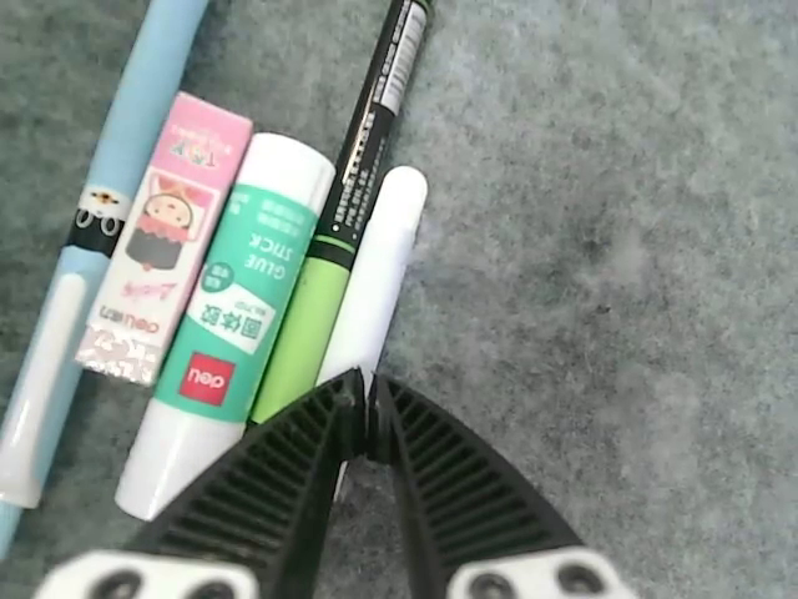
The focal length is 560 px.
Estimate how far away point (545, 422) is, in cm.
15.1
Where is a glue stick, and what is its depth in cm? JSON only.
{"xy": [230, 313], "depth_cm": 11.6}
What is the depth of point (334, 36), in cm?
14.5
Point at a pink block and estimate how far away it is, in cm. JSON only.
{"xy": [157, 237], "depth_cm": 11.7}
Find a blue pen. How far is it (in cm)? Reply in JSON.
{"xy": [124, 150], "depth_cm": 12.2}
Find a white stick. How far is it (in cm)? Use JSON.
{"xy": [373, 275], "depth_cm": 13.4}
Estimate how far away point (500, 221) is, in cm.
15.2
